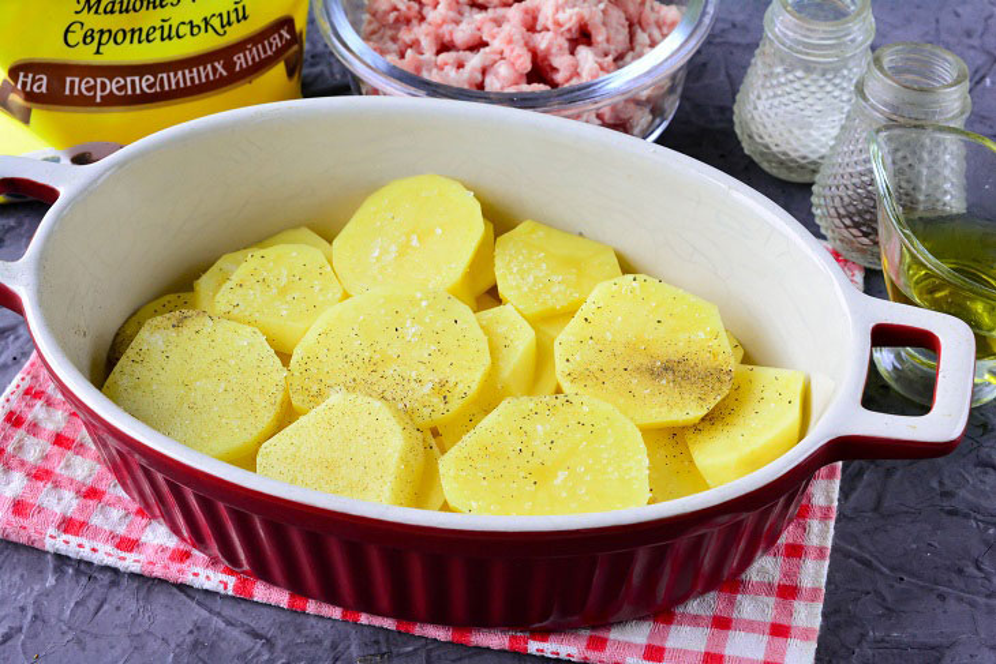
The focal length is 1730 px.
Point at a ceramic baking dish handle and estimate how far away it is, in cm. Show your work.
Pixel: (946, 389)
Endpoints: (890, 457), (936, 312)
Span in pixels = √((936 - 890)² + (457 - 312)²) = 152 px
Real span ≈ 4.0 cm
Depth = focal length · real span / span in pixels = 1730 · 4.0 / 152 = 45.5 cm
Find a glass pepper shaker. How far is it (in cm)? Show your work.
Pixel: (872, 108)
Endpoints: (831, 244), (938, 48)
Span in pixels = √((938 - 831)² + (244 - 48)²) = 223 px
Real span ≈ 7.9 cm
Depth = focal length · real span / span in pixels = 1730 · 7.9 / 223 = 61.3 cm
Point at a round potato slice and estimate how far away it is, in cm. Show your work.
Pixel: (549, 460)
Endpoints: (440, 468), (644, 451)
Span in pixels = √((644 - 440)² + (468 - 451)²) = 205 px
Real span ≈ 5.7 cm
Depth = focal length · real span / span in pixels = 1730 · 5.7 / 205 = 48.1 cm
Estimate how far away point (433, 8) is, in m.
0.64
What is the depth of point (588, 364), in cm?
51.4
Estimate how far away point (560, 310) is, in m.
0.54
